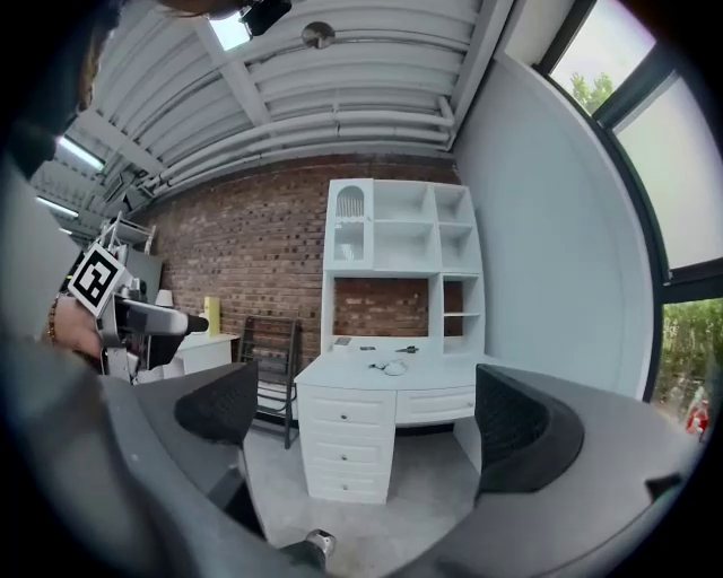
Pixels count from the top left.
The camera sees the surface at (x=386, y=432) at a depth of 2 ft.
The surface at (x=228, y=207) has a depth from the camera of 5 ft.
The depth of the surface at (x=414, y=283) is 4 ft.
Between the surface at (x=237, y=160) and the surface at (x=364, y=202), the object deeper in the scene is the surface at (x=237, y=160).
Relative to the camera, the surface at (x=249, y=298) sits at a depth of 4 ft.
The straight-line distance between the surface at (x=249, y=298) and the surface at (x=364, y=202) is 4 ft.
